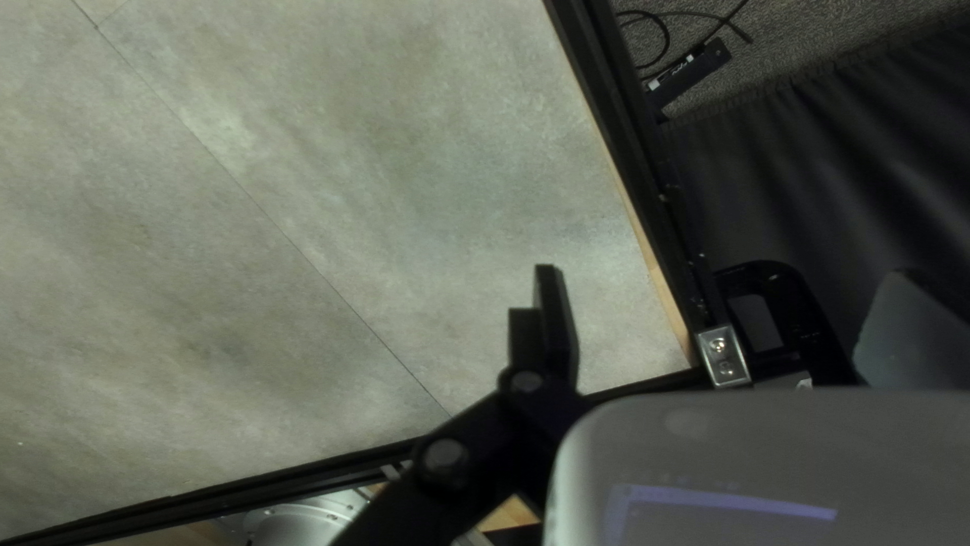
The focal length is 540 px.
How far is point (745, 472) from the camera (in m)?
0.070
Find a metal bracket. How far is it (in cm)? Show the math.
Position in the image: (722, 355)
Opposite edges: (705, 364), (742, 352)
Span in pixels = √((742 − 705)² + (364 − 352)²) = 39 px
Physical span ≈ 2.0 cm
Depth = focal length × physical span / span in pixels = 540 × 2.0 / 39 = 27.7 cm
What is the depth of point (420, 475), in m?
0.101
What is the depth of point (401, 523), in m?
0.093
